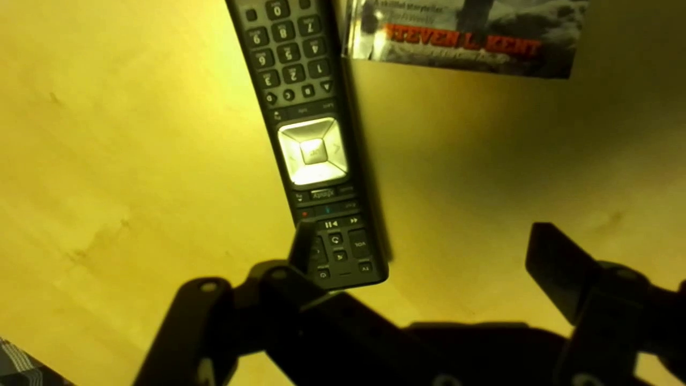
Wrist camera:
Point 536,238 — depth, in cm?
15.1cm
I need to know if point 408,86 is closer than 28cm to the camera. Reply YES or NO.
YES
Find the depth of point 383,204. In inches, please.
9.7in
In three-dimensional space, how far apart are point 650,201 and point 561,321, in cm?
10.0cm
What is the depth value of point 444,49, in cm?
18.0cm
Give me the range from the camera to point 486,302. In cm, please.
27.7cm
